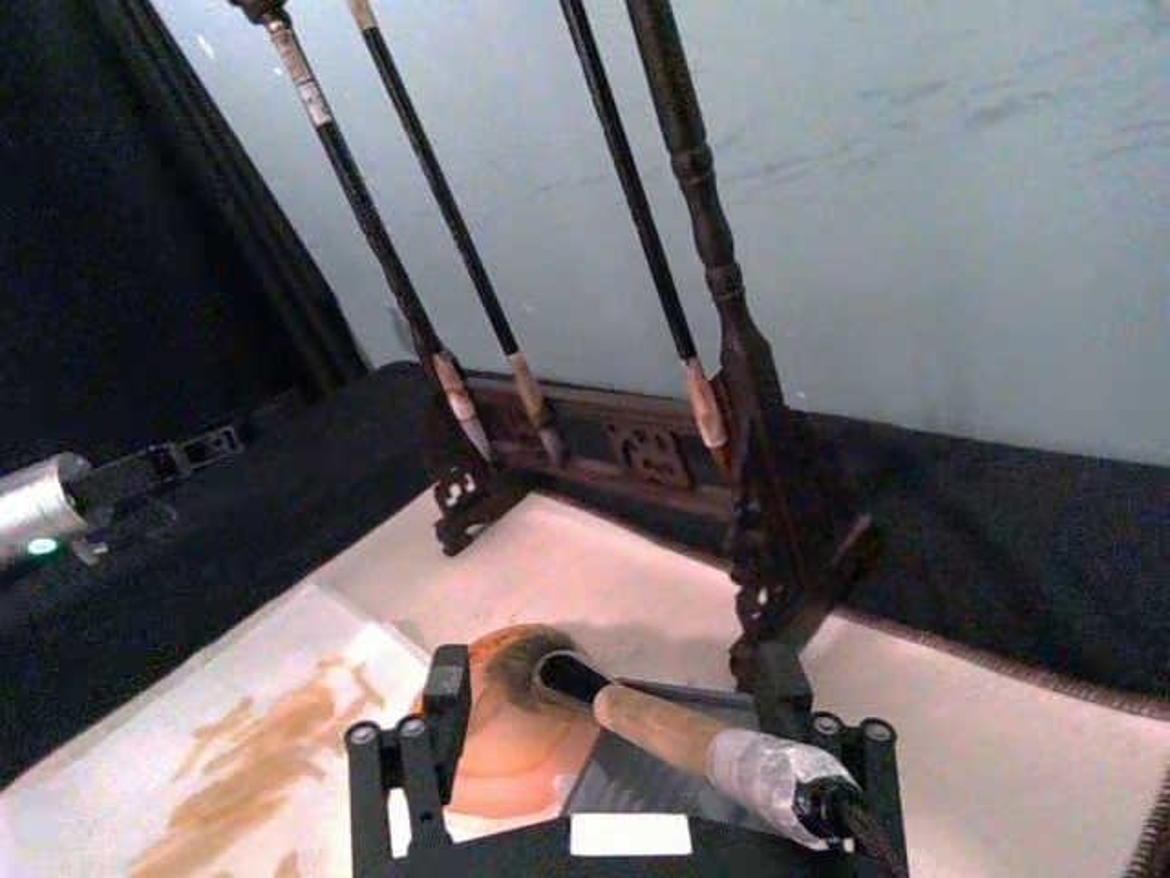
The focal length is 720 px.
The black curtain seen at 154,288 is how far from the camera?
992mm
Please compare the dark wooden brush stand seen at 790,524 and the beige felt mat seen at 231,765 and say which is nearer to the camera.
the dark wooden brush stand
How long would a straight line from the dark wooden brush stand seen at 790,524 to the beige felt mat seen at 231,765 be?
319mm
